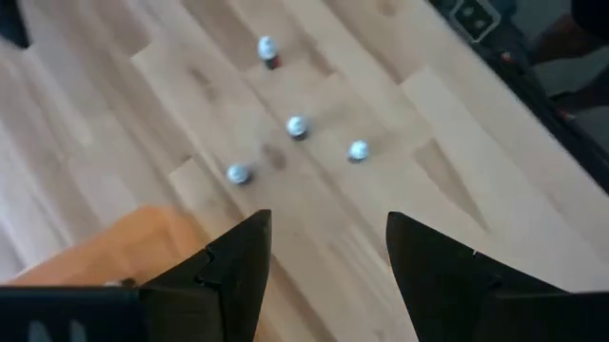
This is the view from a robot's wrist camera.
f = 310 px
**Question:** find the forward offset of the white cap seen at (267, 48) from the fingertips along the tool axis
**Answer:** 243 millimetres

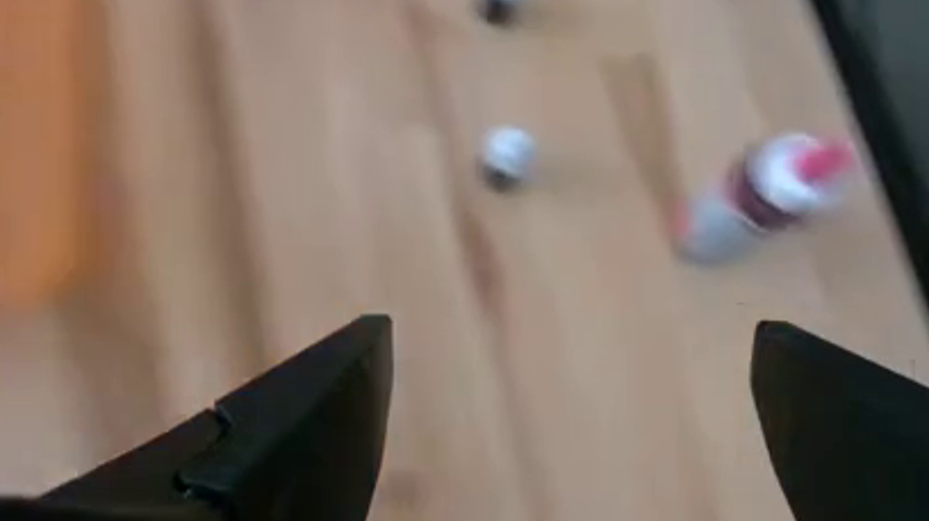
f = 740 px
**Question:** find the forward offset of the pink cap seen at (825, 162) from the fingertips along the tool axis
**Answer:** 161 millimetres

